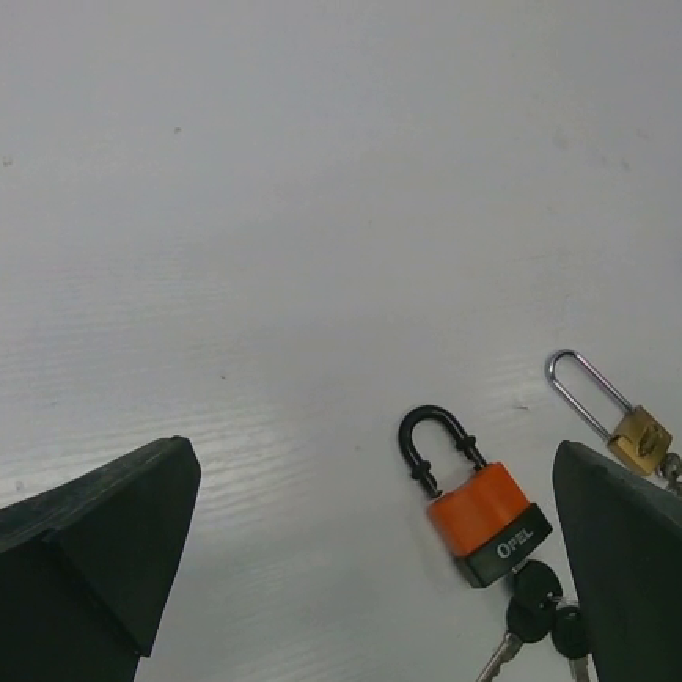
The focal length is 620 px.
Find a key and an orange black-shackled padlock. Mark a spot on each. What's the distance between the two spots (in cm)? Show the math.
Key: pixel (568, 629), depth ≈ 29.6 cm
Orange black-shackled padlock: pixel (484, 519), depth ≈ 27.9 cm
Gap across the image ≈ 7.2 cm
Depth gap = 29.6 − 27.9 = 1.7 cm
Straight-line distance = √(gap across the image² + depth gap²) = √(7.2² + 1.7²) = 7.4 cm
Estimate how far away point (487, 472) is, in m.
0.289
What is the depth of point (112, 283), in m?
0.273
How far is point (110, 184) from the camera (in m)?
0.283
